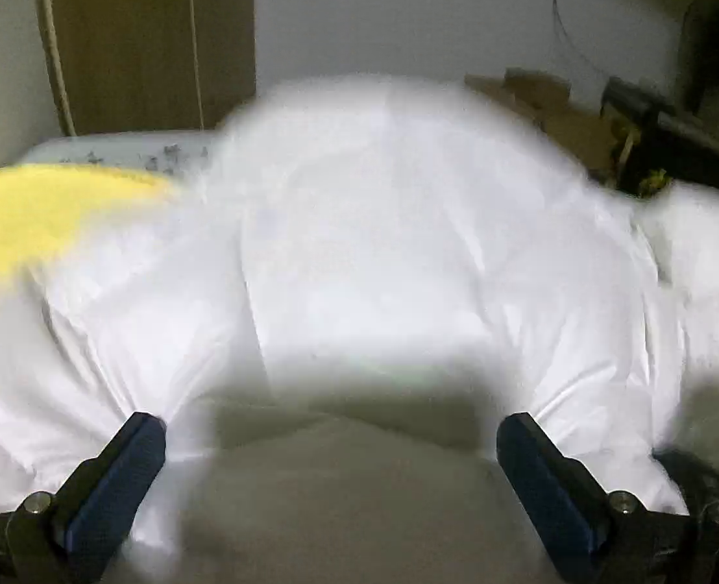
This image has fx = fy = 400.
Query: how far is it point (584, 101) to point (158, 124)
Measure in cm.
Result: 156.9 centimeters.
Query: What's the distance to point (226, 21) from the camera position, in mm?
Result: 1058 millimeters.
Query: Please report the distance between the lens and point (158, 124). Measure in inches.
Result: 32.9 inches.
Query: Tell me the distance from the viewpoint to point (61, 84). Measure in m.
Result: 0.474 meters.
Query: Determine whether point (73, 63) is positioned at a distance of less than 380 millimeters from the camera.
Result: No.
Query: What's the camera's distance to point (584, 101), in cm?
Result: 133.5 centimeters.
